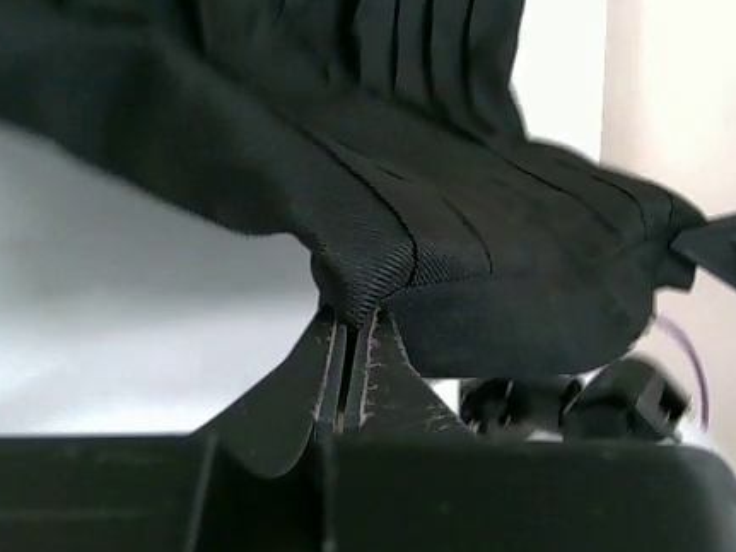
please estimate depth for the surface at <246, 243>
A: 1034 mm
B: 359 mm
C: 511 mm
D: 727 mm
B
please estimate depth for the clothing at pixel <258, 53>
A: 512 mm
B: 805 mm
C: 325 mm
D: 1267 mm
C
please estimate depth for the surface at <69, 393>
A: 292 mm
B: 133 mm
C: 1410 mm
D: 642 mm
A
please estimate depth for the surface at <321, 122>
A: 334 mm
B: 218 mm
A
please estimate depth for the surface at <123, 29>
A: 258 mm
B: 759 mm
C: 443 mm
A
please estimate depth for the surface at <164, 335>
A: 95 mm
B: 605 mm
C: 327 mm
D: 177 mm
C
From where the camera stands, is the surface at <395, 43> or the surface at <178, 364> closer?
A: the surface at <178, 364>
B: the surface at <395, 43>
A
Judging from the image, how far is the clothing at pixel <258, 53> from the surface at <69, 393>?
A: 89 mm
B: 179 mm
B
